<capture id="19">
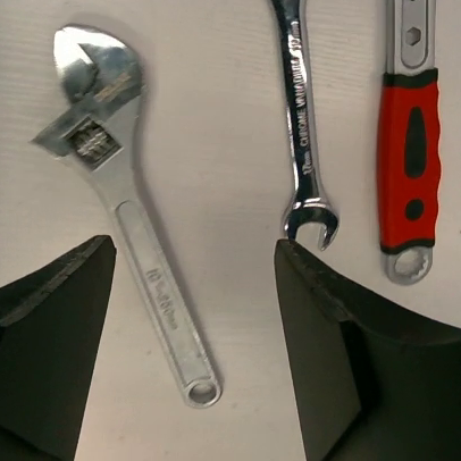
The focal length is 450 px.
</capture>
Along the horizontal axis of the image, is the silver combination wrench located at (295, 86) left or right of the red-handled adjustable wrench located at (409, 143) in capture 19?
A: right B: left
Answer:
B
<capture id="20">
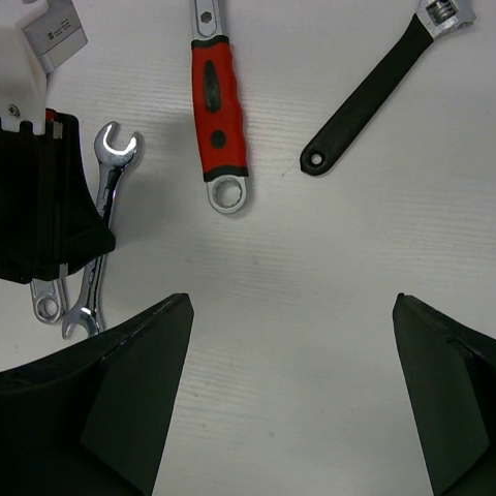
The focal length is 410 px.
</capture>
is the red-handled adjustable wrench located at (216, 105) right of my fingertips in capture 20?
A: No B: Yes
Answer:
A
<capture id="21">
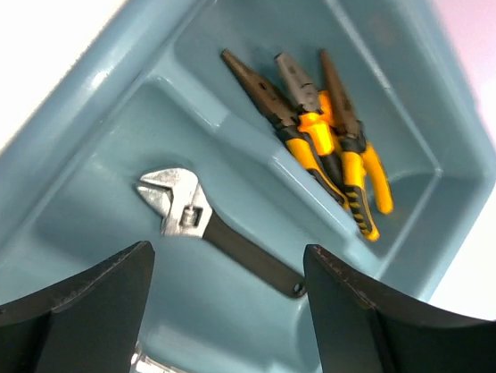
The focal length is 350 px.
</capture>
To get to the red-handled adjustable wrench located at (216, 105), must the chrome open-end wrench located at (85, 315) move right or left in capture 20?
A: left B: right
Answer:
B
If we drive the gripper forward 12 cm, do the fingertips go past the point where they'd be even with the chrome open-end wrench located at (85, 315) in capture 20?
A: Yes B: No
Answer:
A
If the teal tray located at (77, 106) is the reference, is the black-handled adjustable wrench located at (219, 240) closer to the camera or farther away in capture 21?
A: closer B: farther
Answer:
B
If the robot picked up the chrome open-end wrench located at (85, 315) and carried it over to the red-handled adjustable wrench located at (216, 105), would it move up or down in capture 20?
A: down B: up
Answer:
B
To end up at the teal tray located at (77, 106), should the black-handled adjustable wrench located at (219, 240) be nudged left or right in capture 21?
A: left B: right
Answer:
A
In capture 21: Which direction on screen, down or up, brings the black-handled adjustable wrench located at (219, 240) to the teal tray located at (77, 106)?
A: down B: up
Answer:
B
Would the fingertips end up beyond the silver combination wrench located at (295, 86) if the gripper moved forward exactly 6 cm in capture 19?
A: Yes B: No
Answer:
B
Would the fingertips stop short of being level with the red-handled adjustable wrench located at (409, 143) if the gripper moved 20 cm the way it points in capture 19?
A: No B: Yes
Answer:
A
